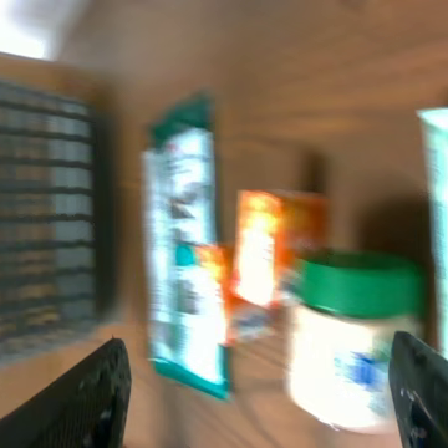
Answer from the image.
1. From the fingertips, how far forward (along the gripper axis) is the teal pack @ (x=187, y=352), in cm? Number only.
25.3
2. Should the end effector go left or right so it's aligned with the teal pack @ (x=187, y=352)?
left
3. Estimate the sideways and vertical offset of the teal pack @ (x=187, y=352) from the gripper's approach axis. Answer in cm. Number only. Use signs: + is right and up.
(-6.8, -22.6)
